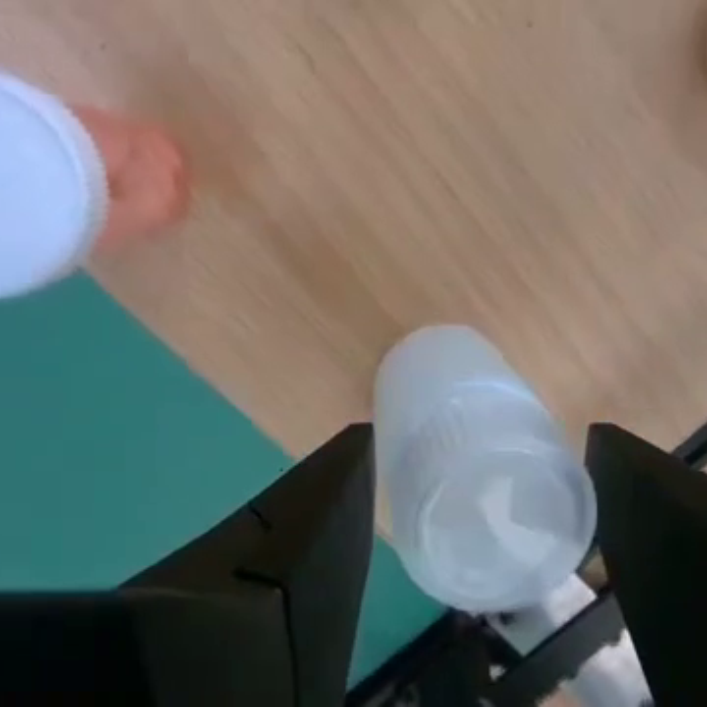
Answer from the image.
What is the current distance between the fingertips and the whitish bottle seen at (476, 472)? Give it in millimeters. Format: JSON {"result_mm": 18}
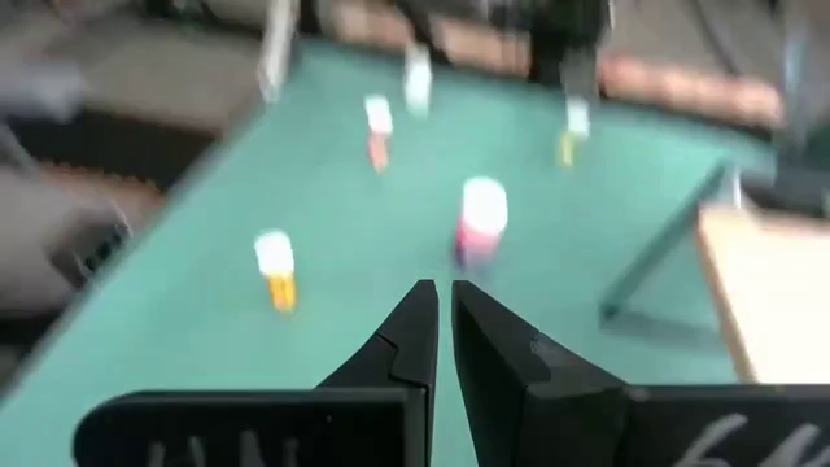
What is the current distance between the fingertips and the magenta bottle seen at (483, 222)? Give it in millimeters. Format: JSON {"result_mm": 251}
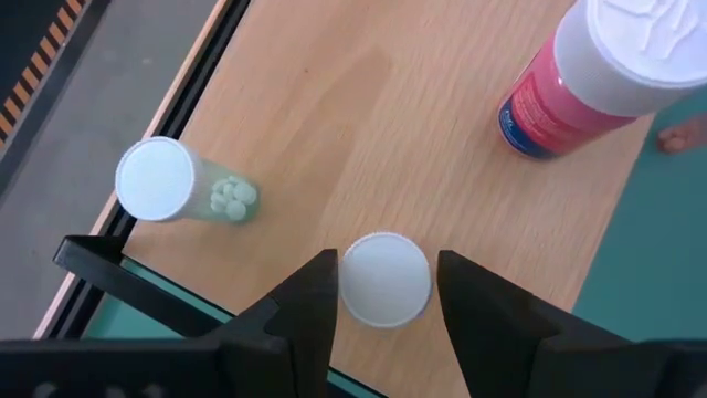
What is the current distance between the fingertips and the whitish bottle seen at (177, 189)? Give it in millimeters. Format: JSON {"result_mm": 70}
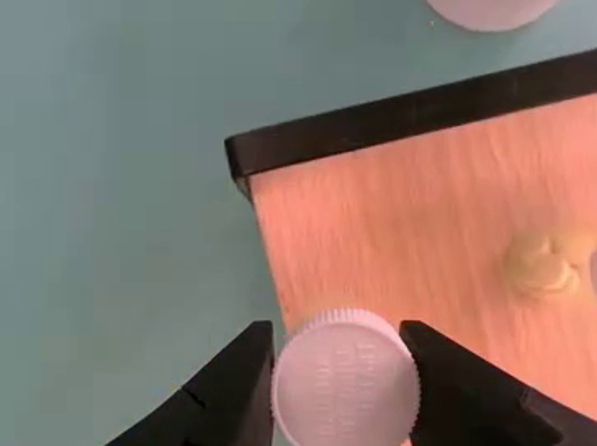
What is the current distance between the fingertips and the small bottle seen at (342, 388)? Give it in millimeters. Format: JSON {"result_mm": 19}
